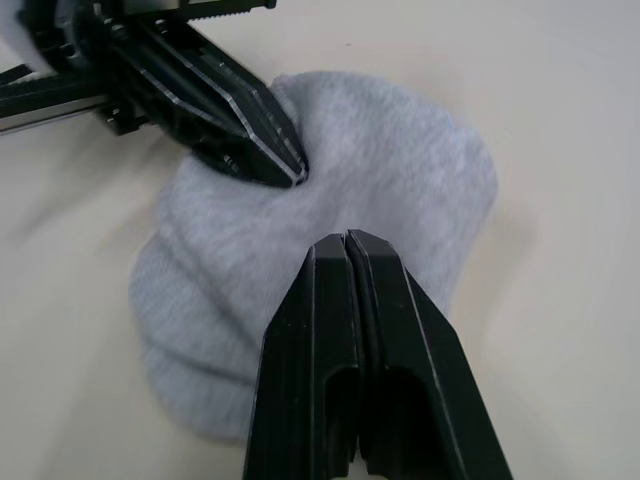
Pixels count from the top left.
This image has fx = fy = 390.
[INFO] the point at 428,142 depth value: 11 cm
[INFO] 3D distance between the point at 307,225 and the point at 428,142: 4 cm
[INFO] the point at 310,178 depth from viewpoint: 12 cm
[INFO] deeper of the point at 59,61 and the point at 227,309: the point at 59,61
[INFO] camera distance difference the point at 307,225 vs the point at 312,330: 5 cm
